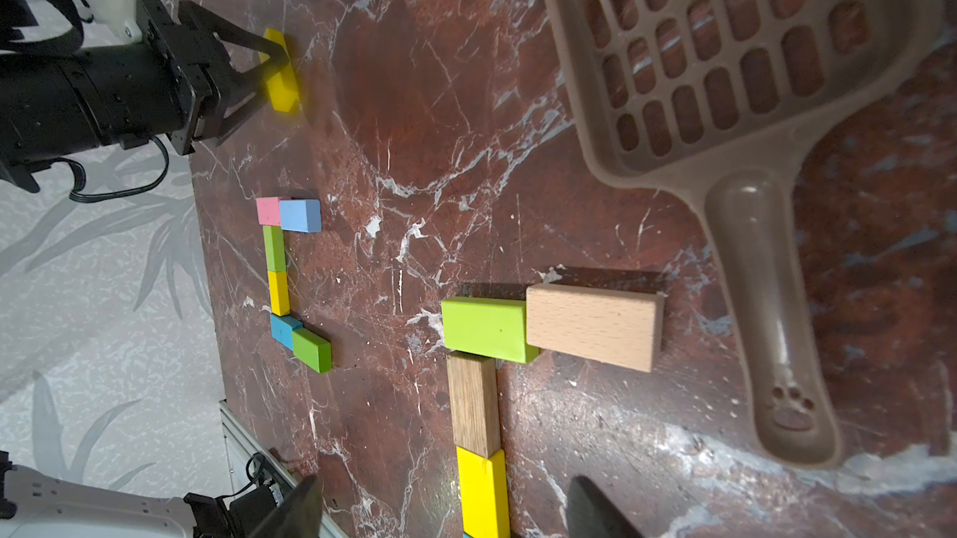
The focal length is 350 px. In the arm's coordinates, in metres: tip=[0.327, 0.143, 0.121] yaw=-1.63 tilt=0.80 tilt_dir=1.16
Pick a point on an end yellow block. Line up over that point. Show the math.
End yellow block: pixel (480, 473)
Spot straight below the gripper: (605, 360)
Offset right in the picture ≈ -0.064 m
Offset up in the picture ≈ -0.087 m
Picture right, in the arm's axes = (cos(yaw), sin(yaw)) = (cos(-1.63), sin(-1.63)) = (-0.059, -0.998)
Picture up, in the arm's axes = (-sin(yaw), cos(yaw)) = (0.998, -0.059)
Move = offset right * picture right + offset up * picture up = -0.064 * (-0.059, -0.998) + (-0.087) * (0.998, -0.059) = (-0.083, 0.069) m
New position = tip + move = (0.327, 0.143) + (-0.083, 0.069) = (0.244, 0.212) m
Length of the move = sqrt((-0.083)^2 + 0.069^2) = 0.108 m
Lined up to begin with (within 0.02 m)? 0.108 >= 0.02, so no
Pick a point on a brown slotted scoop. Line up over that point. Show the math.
Brown slotted scoop: pixel (714, 68)
Spot straight below the gripper: (605, 360)
Offset right in the picture ≈ 0.029 m
Offset up in the picture ≈ 0.117 m
Picture right, in the arm's axes = (cos(yaw), sin(yaw)) = (cos(-1.63), sin(-1.63)) = (-0.059, -0.998)
Picture up, in the arm's axes = (-sin(yaw), cos(yaw)) = (0.998, -0.059)
Move = offset right * picture right + offset up * picture up = 0.029 * (-0.059, -0.998) + 0.117 * (0.998, -0.059) = (0.115, -0.036) m
New position = tip + move = (0.327, 0.143) + (0.115, -0.036) = (0.442, 0.107) m
Length of the move = sqrt(0.115^2 + (-0.036)^2) = 0.121 m
Lined up to begin with (within 0.02 m)? 0.121 >= 0.02, so no
